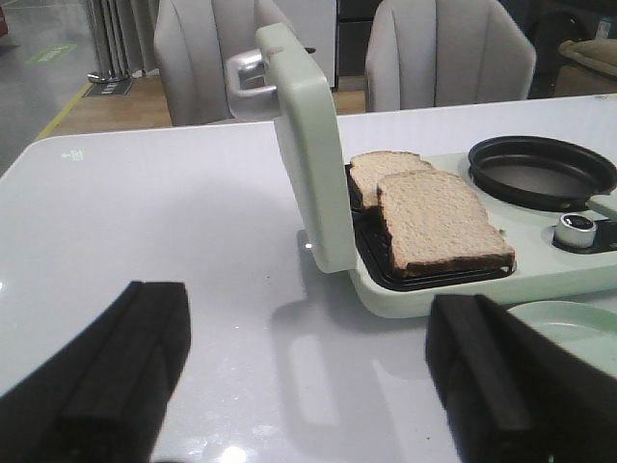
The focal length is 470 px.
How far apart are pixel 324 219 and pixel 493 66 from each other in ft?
3.877

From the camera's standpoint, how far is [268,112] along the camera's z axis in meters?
0.349

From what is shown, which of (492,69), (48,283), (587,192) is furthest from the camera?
(492,69)

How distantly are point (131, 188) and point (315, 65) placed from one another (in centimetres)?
44.9

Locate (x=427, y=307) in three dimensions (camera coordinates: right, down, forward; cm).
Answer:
(10.4, 8.5, 41.8)

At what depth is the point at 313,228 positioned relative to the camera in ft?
1.174

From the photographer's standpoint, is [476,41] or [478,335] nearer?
[478,335]

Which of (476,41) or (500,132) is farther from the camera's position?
(476,41)

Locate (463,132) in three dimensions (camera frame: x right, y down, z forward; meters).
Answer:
(0.275, -0.139, 0.850)

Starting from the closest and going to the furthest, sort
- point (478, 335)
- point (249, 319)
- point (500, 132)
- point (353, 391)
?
point (478, 335) → point (353, 391) → point (249, 319) → point (500, 132)

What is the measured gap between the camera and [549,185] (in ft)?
1.856

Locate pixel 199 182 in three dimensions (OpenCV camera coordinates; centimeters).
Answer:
(-16.5, -4.1, 70.7)

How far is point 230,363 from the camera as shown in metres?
0.417

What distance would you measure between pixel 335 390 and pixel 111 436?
347 mm

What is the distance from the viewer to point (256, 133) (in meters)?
0.862

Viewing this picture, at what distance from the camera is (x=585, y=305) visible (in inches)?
17.17

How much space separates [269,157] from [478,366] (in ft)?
2.321

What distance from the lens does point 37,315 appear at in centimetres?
47.1

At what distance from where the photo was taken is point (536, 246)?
457 mm

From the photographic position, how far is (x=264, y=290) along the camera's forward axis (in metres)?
0.496

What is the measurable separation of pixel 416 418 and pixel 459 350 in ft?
1.047

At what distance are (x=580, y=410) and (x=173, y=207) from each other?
0.622 meters
